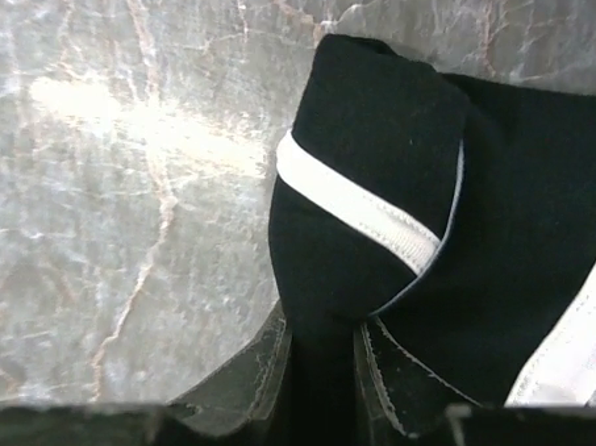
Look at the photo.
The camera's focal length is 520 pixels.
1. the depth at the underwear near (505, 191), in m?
Approximately 0.123 meters.
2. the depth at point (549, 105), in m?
Approximately 0.128 meters.
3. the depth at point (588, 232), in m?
Approximately 0.121 meters.
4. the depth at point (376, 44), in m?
Approximately 0.136 meters.
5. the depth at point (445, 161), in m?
Approximately 0.115 meters.
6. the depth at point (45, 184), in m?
Approximately 0.156 meters.
